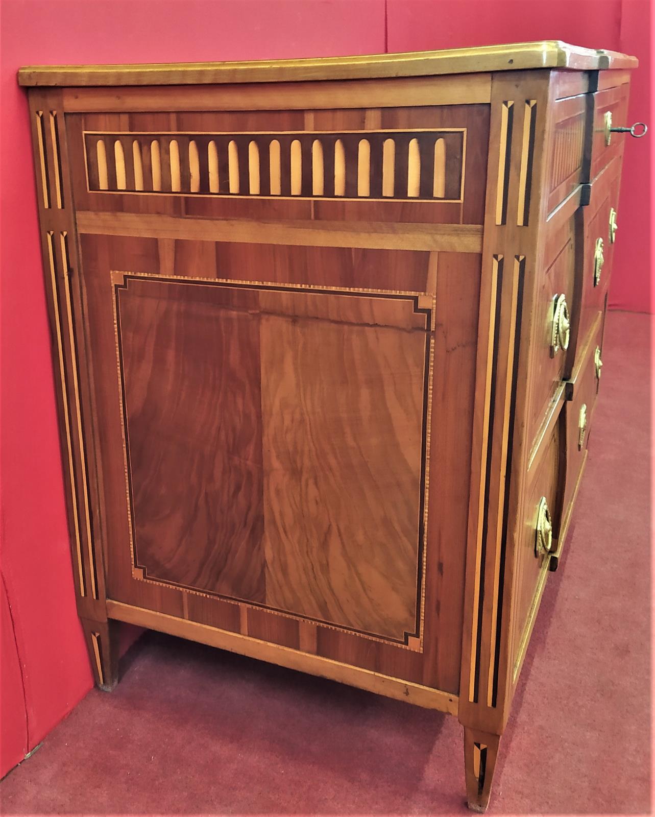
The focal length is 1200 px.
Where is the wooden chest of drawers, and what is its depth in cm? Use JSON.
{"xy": [328, 351], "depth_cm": 141.4}
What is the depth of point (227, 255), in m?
1.42
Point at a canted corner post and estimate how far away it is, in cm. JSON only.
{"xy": [498, 414], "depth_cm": 135.3}
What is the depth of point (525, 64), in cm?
122.6
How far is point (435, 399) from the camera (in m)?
1.38
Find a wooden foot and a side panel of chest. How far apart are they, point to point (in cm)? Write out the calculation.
Wooden foot: pixel (479, 766), depth ≈ 149.8 cm
Side panel of chest: pixel (287, 379), depth ≈ 144.8 cm
Gap in the image plane ≈ 53.8 cm
Depth gap = 149.8 − 144.8 = 5.0 cm
Distance = √(gap in the image plane² + depth gap²) = √(53.8² + 5.0²) = 54.0 cm
